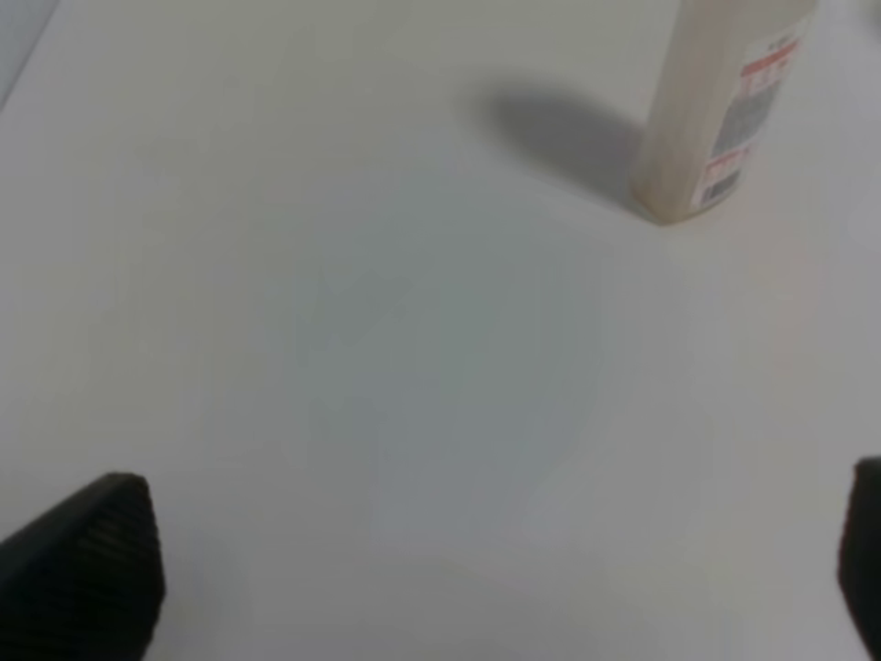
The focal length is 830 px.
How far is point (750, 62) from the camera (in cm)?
37.6
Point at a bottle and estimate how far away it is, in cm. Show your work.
Position in the image: (717, 116)
Opposite edges: (660, 76), (764, 122)
Size in the image = sqrt((764 - 660)^2 + (122 - 76)^2) = 114 px
Physical size ≈ 5.9 cm
Depth = focal length * physical size / size in the image = 830 * 5.9 / 114 = 43.0 cm
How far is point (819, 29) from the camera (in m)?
0.595
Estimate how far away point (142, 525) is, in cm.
12.0
